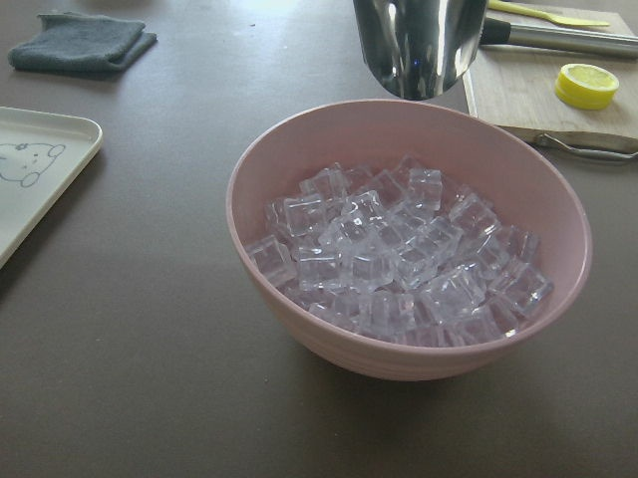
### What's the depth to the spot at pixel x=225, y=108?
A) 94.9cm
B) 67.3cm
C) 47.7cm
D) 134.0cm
C) 47.7cm

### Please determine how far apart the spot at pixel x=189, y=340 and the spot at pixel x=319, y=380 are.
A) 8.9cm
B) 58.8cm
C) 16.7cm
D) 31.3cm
A) 8.9cm

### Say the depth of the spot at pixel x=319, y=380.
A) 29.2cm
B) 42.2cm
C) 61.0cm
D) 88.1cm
A) 29.2cm

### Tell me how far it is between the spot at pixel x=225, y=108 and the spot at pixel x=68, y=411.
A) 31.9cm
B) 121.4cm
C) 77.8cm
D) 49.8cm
A) 31.9cm

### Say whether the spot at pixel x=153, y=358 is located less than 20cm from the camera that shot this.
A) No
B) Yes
A) No

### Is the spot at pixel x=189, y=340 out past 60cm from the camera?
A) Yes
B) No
B) No

